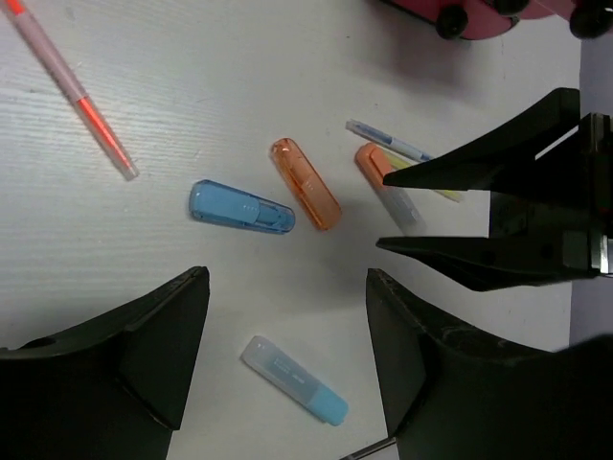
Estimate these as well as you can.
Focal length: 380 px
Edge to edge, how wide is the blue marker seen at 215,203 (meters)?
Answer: 0.026 m, roughly.
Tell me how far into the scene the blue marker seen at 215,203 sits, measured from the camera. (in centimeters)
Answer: It's 26.0 cm away.
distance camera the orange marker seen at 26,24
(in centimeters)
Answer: Roughly 20.4 cm.
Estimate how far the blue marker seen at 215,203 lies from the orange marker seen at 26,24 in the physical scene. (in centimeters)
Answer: I get 14.3 cm.
